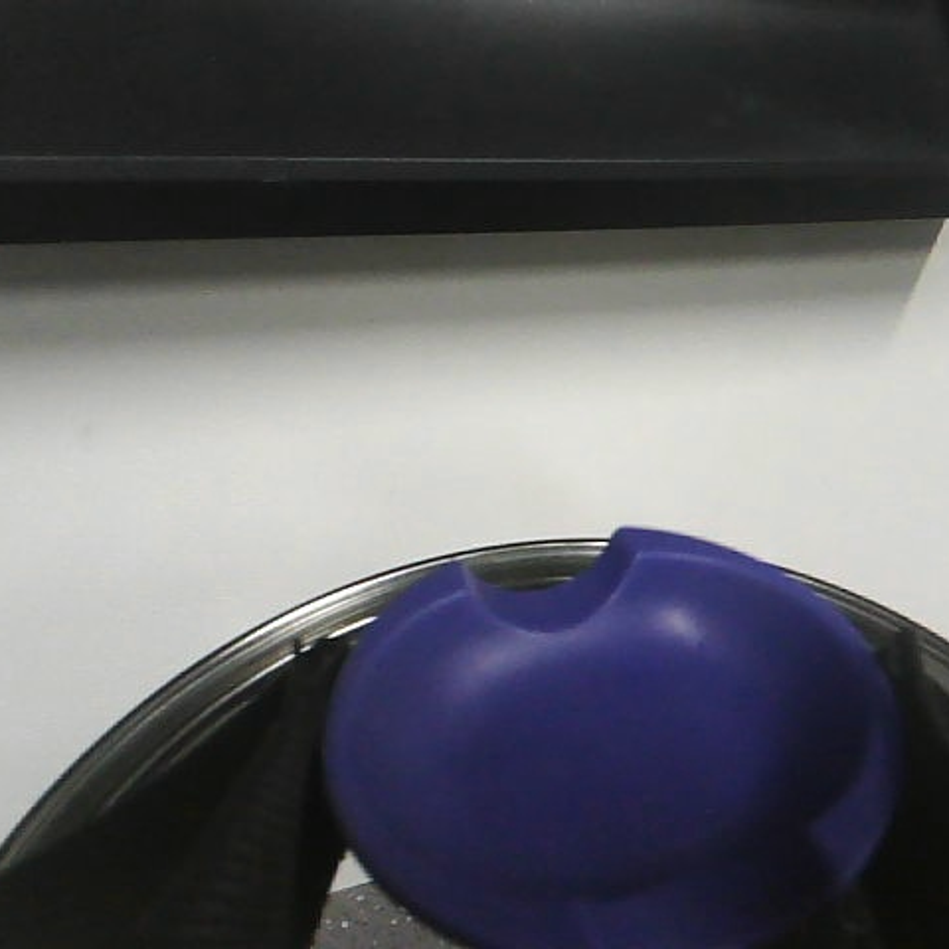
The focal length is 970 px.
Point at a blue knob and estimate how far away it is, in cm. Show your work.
Pixel: (639, 752)
Edges: (327, 739), (896, 739)
Apparent size = 896 - 327 = 569 px
Real size ≈ 5.1 cm
Depth = focal length * real size / apparent size = 970 * 5.1 / 569 = 8.7 cm
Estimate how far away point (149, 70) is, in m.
0.27
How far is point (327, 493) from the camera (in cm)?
38.6
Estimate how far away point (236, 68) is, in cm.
28.4
